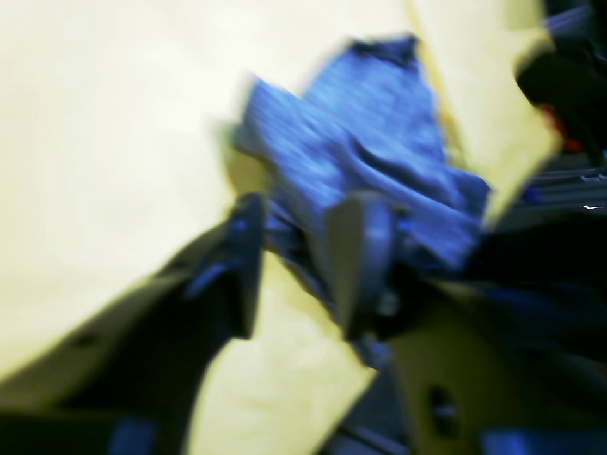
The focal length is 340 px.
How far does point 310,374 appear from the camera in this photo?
252 millimetres

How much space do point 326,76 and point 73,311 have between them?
0.23 m

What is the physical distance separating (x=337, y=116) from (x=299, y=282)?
13.2 cm

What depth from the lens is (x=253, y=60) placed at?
237 mm

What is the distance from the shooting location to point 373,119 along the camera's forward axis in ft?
0.96

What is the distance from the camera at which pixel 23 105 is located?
0.16m

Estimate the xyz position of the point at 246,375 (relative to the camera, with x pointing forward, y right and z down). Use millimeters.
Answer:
(222, -37, 96)

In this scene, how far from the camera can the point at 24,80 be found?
0.16 metres

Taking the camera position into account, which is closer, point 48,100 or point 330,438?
point 48,100

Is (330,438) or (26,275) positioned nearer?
(26,275)

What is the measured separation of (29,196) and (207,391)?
14.0 centimetres

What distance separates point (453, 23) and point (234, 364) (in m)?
0.42

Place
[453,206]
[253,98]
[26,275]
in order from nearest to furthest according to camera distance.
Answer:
[26,275]
[253,98]
[453,206]

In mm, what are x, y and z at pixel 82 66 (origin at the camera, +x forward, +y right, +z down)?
(178, -113, -82)

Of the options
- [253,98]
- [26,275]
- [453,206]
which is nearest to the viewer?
[26,275]

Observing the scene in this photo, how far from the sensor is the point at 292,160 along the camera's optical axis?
0.23 meters

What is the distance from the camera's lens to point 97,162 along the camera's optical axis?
18.0cm

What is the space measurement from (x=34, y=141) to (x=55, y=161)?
12mm

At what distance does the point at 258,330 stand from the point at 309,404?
7.3 cm

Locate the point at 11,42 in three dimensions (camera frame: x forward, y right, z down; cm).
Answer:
(16.2, -13.6, -8.6)

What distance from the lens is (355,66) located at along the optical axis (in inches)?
11.34

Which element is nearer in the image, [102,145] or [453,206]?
[102,145]

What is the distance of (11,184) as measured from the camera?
0.16 metres
